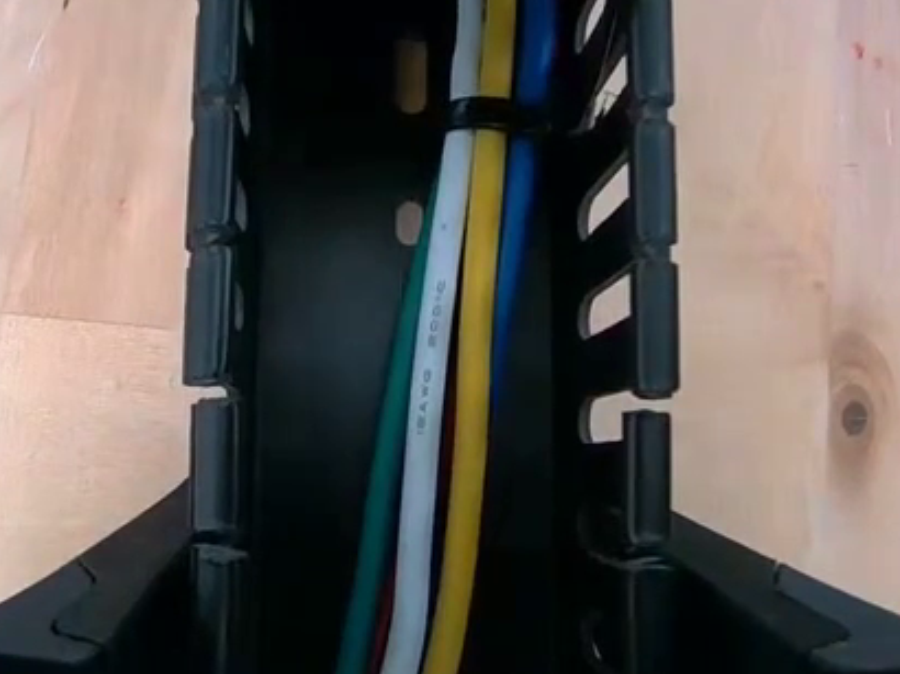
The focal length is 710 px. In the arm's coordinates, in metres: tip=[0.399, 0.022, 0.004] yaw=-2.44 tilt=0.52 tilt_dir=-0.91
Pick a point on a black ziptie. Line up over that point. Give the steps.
Black ziptie: at (484, 115)
Going straight down, the gripper lands at: (411, 514)
Gap right in the image: about 0.009 m
Gap up in the image: about 0.056 m
Image right, in the arm's axes = (cos(yaw), sin(yaw)) = (cos(-2.44), sin(-2.44)) = (-0.764, -0.645)
Image up, in the arm's axes = (-sin(yaw), cos(yaw)) = (0.645, -0.764)
Move = gap right * image right + gap up * image up = 0.009 * (-0.764, -0.645) + 0.056 * (0.645, -0.764) = (0.029, -0.049) m
Target = tip + move = (0.399, 0.022) + (0.029, -0.049) = (0.428, -0.027) m
Distance to move = sqrt(0.029^2 + (-0.049)^2) = 0.057 m
Lined up before the move (within 0.02 m)? 0.057 >= 0.02, so no
